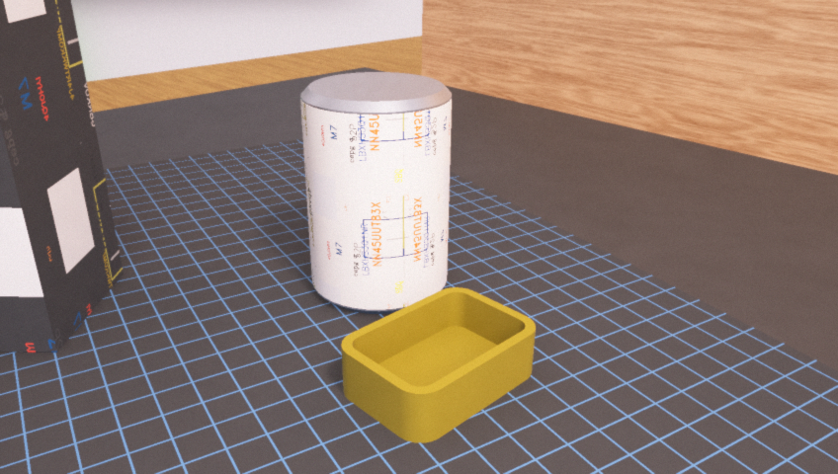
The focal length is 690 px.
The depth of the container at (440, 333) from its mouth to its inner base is 19 mm.
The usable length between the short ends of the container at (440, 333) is 68 mm.
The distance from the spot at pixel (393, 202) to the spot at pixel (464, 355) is 78 mm.
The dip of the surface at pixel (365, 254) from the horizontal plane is 90°.
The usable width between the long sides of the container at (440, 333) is 45 mm.
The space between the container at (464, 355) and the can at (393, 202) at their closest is 22 mm.
